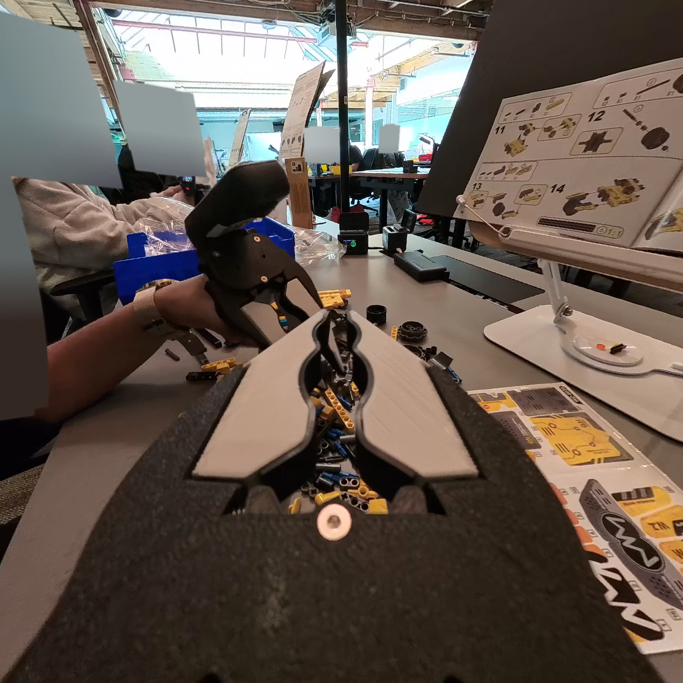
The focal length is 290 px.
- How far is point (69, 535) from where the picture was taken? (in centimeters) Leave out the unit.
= 20.2
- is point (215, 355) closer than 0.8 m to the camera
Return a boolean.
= true
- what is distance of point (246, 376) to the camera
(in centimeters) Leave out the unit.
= 9.2
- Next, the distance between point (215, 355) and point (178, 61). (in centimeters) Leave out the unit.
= 709.7
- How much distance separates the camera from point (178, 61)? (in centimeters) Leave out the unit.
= 489.6
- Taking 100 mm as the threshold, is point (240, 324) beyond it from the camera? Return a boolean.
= true
